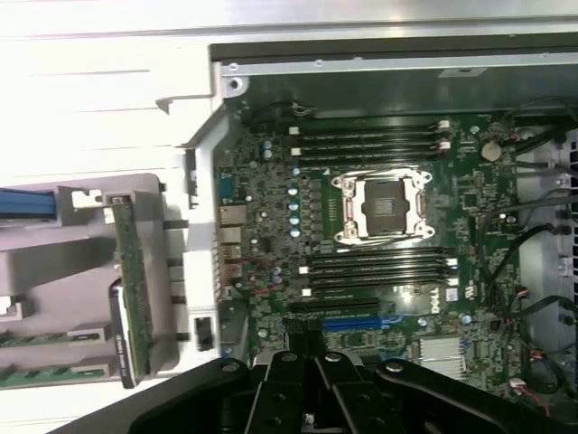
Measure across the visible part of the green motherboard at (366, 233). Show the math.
True span ~ 24.6 cm
Edges: (365, 118), (369, 360)
Span in pixels = sqrt((369 - 365)**2 + (360 - 118)**2) = 242 px
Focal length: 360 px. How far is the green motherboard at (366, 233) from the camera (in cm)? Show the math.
Distance from the camera = focal length * true span / span in pixels = 360 * 24.6 / 242 = 36.6 cm
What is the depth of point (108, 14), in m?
0.367
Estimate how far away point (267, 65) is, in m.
0.206
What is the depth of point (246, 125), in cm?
35.4
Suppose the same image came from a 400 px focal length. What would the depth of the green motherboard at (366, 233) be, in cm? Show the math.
Distance from the camera = focal length * true span / span in pixels = 400 * 24.6 / 242 = 40.7 cm
